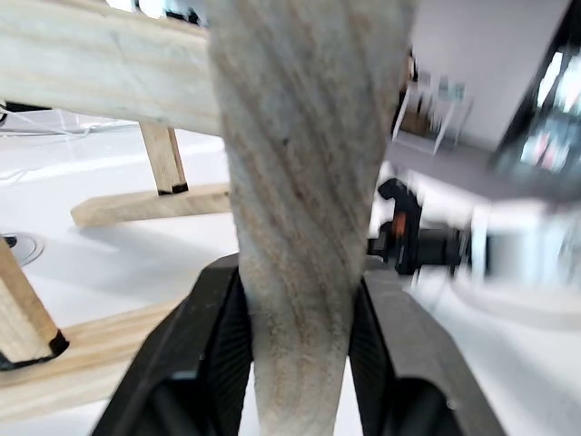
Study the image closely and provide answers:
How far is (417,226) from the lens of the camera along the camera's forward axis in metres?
0.232

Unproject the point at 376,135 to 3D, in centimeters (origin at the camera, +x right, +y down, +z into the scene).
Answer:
(1.7, -2.1, 5.7)

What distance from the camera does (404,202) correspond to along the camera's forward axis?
22.5cm

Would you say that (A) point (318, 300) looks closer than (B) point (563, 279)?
Yes

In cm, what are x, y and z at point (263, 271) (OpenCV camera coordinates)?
(-0.7, 0.8, 6.3)

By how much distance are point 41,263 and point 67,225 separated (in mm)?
61

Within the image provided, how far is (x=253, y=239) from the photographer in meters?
0.060

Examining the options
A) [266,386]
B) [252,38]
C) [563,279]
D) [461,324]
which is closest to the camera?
[252,38]

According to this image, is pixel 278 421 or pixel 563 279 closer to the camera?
pixel 278 421

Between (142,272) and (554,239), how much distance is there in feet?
1.095

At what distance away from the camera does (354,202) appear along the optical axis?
59 millimetres

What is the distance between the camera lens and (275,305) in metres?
0.066

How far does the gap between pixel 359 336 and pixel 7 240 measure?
1.096 feet

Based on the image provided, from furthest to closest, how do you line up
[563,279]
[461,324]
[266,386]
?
1. [461,324]
2. [563,279]
3. [266,386]

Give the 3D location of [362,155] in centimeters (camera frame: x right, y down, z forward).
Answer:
(1.4, -1.7, 5.8)

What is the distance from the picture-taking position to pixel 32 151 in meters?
0.420

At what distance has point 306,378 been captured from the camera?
76 mm

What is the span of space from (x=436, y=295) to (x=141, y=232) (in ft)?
1.074

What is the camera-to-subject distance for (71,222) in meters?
0.290

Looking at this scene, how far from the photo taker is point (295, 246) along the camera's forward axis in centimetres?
6.0

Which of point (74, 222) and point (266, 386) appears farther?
point (74, 222)

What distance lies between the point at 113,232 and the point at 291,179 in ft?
0.967

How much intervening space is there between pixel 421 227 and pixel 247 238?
0.735 ft
